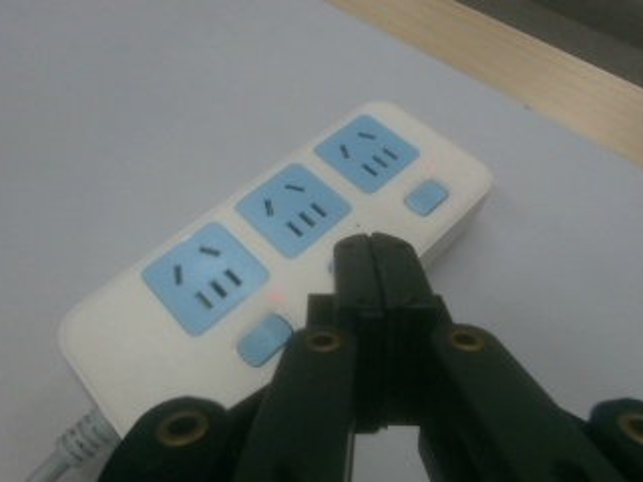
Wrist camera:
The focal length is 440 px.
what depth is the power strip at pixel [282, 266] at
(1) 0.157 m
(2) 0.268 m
(1) 0.157 m

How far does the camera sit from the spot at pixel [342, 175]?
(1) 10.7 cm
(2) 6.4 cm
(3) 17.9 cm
(3) 17.9 cm

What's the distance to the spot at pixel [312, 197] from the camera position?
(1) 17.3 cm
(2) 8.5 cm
(1) 17.3 cm

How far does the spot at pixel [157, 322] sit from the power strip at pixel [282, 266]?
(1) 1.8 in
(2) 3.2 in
(1) 1.8 in

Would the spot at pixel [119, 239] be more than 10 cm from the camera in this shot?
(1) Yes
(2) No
(1) Yes

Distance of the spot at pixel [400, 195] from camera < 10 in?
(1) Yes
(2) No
(1) Yes

